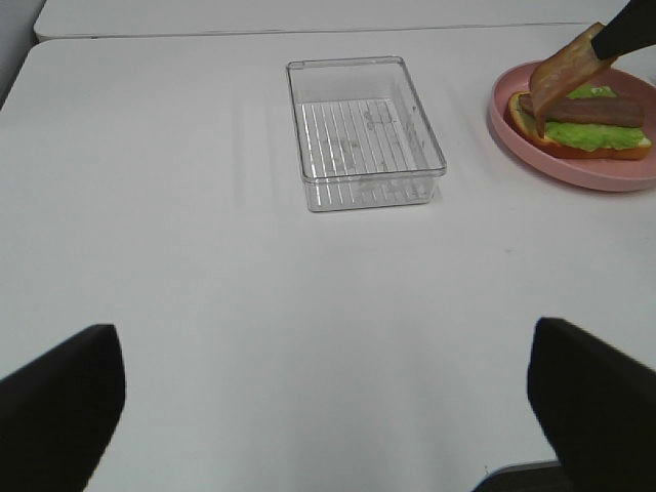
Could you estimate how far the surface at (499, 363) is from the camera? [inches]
The depth is 15in.
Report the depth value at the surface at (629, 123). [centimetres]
The depth is 53cm.
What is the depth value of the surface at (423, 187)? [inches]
Close to 19in.
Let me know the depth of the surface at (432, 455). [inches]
I'd estimate 13in.
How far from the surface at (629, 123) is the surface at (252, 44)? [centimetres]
I'd say 46cm.
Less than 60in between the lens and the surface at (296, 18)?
Yes
